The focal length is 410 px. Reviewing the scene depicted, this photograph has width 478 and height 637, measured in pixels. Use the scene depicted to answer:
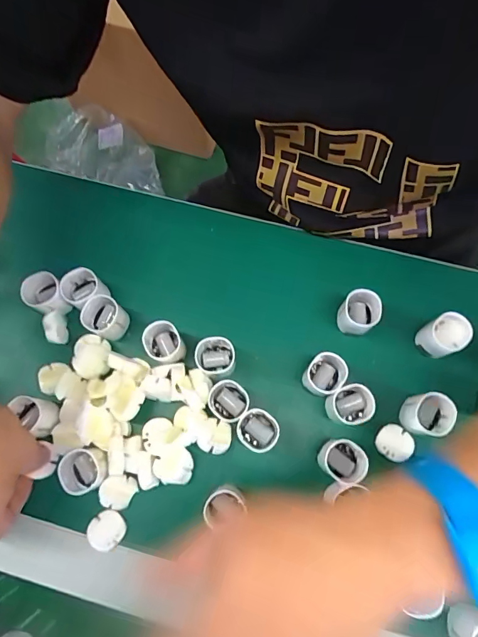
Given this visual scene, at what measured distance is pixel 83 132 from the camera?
1.100m

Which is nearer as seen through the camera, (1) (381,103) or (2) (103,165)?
(1) (381,103)

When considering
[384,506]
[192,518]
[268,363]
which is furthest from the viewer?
[268,363]

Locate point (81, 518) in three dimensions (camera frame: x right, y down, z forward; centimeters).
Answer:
(-11.9, 15.1, 31.0)

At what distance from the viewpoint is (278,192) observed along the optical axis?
341mm

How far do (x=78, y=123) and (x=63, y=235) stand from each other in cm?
85.7

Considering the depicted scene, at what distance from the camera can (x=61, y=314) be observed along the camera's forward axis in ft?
1.144

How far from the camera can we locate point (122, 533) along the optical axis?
0.310 metres

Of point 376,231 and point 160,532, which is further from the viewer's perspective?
point 376,231

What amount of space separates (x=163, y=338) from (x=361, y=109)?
0.749 ft

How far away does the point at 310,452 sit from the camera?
0.331 m

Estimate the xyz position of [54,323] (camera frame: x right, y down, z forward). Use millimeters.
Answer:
(-154, 4, 343)

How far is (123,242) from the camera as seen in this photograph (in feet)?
1.259

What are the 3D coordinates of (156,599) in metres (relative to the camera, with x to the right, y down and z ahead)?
(-0.060, 0.203, 0.296)

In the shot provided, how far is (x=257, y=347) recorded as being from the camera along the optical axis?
410 millimetres

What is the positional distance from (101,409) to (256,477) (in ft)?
0.438

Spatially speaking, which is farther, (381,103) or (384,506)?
(381,103)

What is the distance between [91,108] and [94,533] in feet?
3.620

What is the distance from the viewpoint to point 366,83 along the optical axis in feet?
0.942

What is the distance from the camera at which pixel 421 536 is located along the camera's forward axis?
0.594 feet

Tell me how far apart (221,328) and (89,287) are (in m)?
0.131

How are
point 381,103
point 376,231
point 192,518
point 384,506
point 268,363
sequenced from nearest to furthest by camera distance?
1. point 384,506
2. point 381,103
3. point 192,518
4. point 376,231
5. point 268,363

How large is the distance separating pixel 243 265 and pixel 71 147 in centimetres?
92.1
